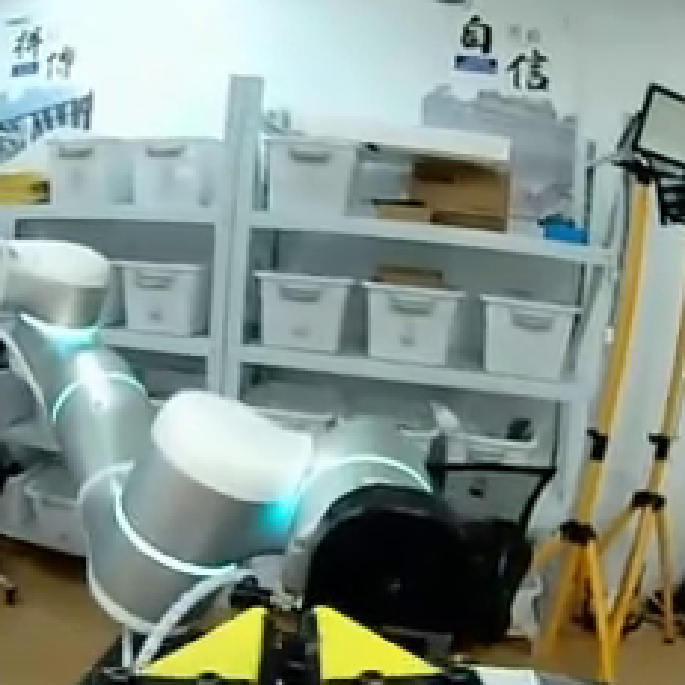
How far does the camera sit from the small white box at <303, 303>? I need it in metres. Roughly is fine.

1.86 m

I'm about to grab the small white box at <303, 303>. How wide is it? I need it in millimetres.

242 mm

